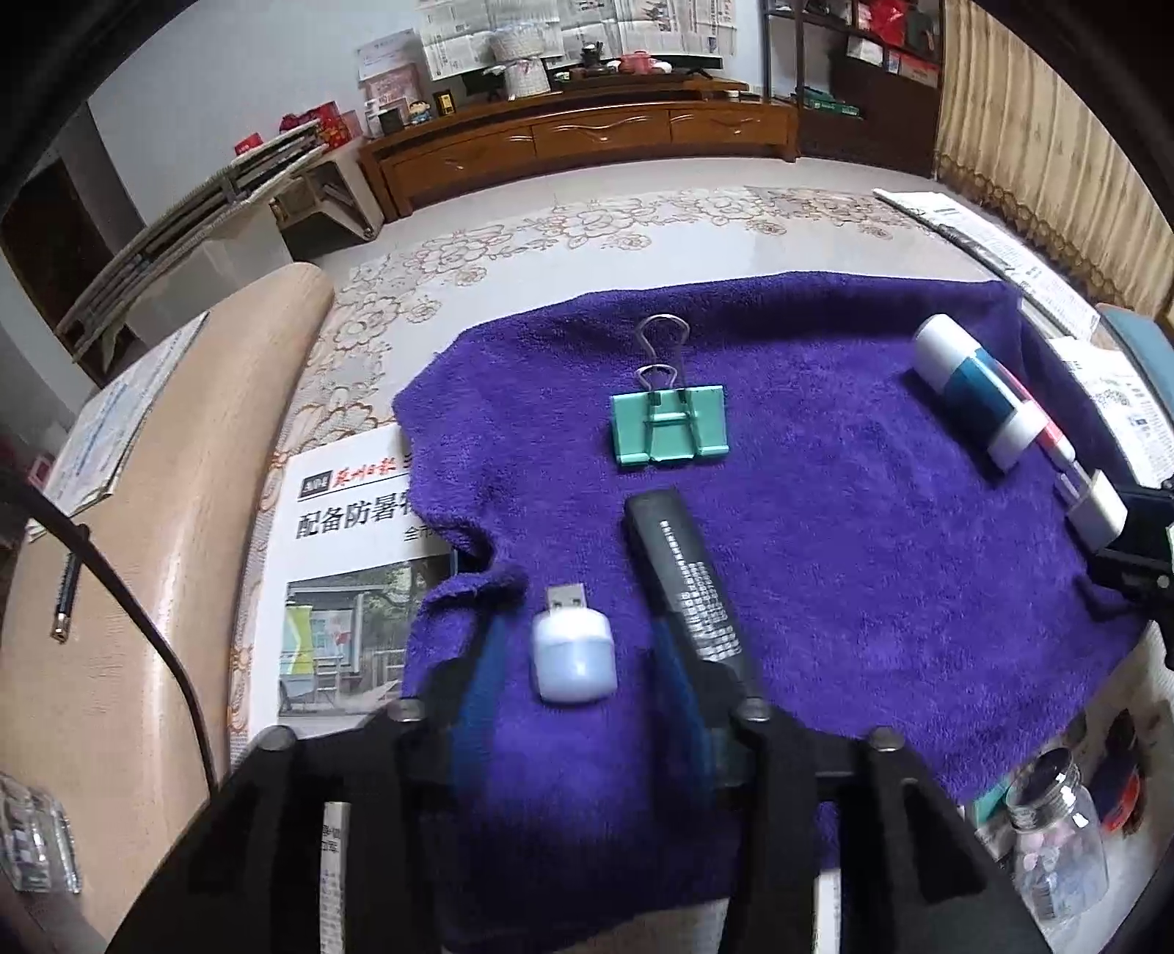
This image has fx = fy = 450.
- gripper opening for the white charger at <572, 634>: 2.2 centimetres
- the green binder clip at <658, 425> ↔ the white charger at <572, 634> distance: 8.3 centimetres
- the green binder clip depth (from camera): 16.1 centimetres
